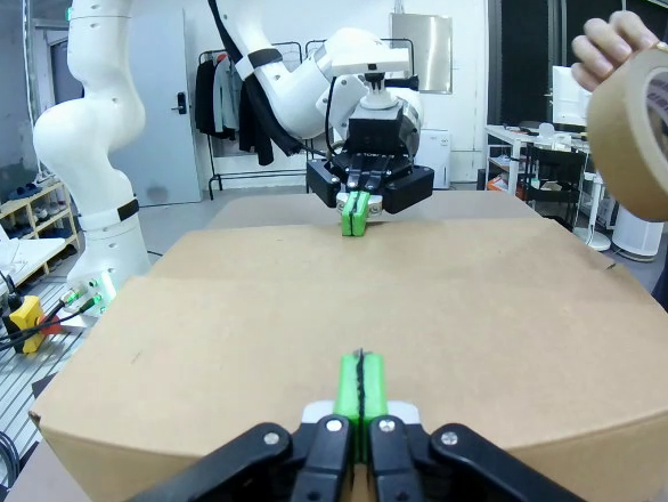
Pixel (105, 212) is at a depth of 0.61m.
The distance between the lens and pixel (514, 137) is 2.60m.
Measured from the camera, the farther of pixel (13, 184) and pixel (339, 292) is pixel (13, 184).
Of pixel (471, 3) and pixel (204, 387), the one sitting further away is pixel (471, 3).
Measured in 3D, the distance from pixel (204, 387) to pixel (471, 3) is 4.40m.
